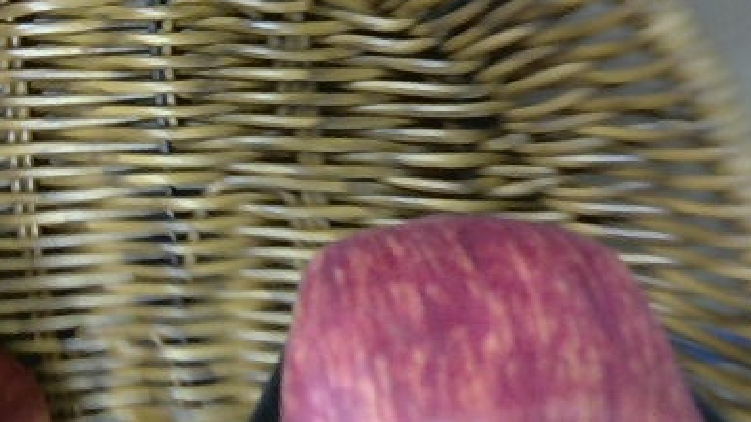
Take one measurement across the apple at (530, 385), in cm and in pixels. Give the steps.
True span ~ 5.3 cm
Opposite edges: (282, 385), (686, 385)
Span in the image = 686 - 282 = 404 px
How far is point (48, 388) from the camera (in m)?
0.217
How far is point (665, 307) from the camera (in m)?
0.195
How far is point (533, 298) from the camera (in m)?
0.114
